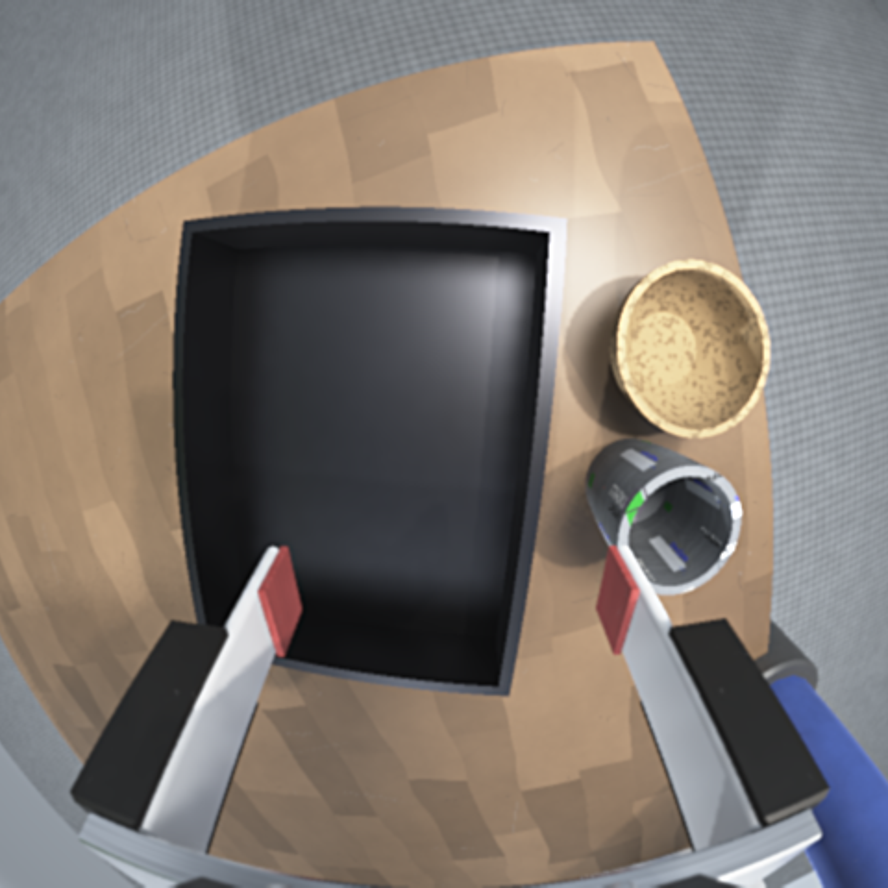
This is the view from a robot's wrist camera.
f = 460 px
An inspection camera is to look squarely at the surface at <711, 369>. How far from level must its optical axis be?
38°

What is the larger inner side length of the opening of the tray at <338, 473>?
8 inches

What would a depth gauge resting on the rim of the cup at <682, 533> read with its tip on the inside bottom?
3 inches

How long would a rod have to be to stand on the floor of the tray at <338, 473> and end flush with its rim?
2 inches

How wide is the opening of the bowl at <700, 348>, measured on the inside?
3 inches

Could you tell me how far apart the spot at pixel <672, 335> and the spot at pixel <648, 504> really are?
4 inches

